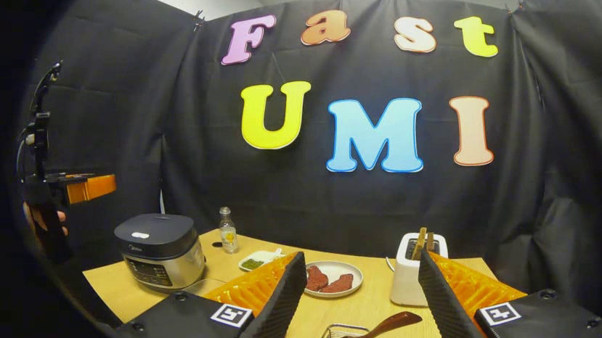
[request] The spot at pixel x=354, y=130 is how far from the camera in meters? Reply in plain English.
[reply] 0.875 metres.
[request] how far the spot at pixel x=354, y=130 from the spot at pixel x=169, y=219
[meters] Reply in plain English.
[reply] The distance is about 0.775 metres.
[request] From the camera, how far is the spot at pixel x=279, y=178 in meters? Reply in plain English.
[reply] 0.996 metres from the camera.
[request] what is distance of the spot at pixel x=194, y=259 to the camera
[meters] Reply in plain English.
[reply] Close to 0.561 metres.
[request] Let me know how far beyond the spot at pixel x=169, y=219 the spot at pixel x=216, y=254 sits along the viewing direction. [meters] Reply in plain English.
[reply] About 0.160 metres.
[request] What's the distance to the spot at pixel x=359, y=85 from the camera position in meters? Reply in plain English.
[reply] 0.869 metres.
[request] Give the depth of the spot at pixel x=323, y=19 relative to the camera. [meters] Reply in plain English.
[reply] It's 0.936 metres away.
